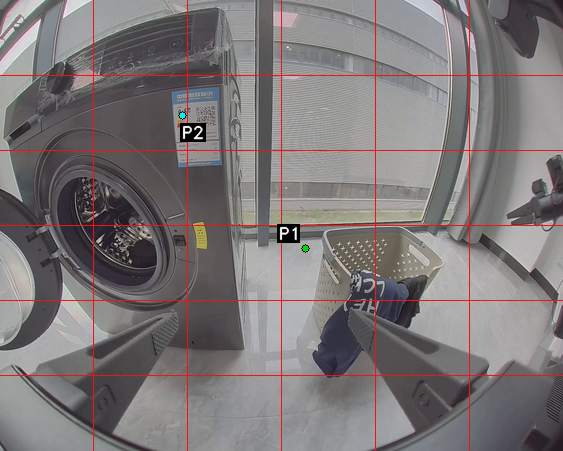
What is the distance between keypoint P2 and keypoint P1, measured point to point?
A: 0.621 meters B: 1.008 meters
B: 1.008 meters
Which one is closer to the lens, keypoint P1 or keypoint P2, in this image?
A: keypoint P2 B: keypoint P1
A: keypoint P2
